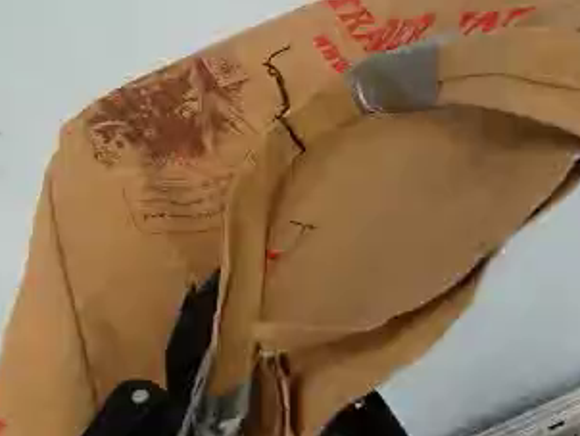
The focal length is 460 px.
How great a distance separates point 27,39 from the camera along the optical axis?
728 millimetres

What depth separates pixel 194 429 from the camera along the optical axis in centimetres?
11.6

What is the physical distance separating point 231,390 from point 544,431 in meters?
0.668

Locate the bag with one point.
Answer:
(160, 152)

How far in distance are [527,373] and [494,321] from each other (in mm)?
89

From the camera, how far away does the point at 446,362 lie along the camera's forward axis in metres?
0.704

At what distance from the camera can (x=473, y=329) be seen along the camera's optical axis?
0.692 meters

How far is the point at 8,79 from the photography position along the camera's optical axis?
742mm

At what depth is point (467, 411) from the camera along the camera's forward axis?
0.712 meters

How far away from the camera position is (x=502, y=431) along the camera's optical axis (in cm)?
66.9

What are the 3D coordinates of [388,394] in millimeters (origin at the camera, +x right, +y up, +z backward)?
(143, -261, -714)

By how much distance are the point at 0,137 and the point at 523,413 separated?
0.923m

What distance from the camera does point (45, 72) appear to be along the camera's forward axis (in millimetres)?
731

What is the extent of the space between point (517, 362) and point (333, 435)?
2.179ft

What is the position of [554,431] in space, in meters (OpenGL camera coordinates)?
(0.338, -0.275, -0.641)
